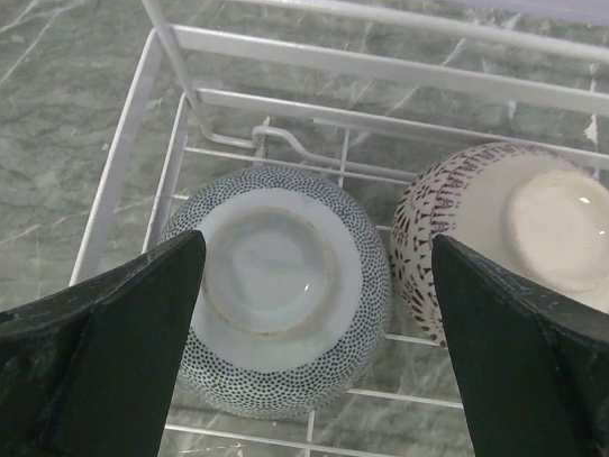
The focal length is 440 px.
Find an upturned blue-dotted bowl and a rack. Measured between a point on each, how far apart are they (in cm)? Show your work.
Upturned blue-dotted bowl: at (271, 307), depth: about 15.5 cm
Rack: at (300, 2), depth: about 14.8 cm
Offset across the image: about 10.5 cm
Depth offset = 15.5 - 14.8 = 0.7 cm
Distance = sqrt(offset across the image^2 + depth offset^2) = sqrt(10.5^2 + 0.7^2) = 10.5 cm
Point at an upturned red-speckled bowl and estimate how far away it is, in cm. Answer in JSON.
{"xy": [524, 234], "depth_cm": 16.8}
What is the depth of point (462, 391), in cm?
12.1
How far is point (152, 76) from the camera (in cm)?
18.6
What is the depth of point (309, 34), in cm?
31.0
